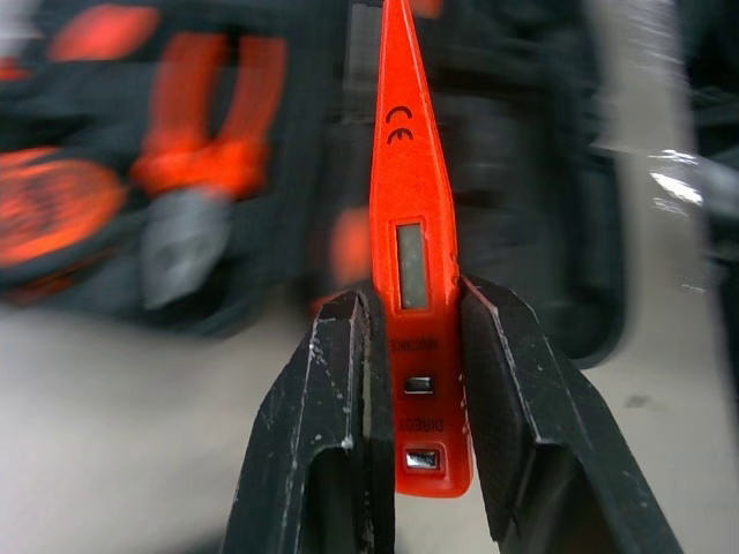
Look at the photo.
How far does the camera sit from the surface at (516, 257), in cm? Return JSON.
Answer: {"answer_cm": 19.5}
Estimate the distance between the camera and the surface at (177, 227). I need it in cm. Return JSON.
Answer: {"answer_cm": 17.3}
Tell me the distance from the viewpoint to the slim all-orange plastic tester screwdriver at (407, 231). I need it in cm. Return JSON.
Answer: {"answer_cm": 9.5}
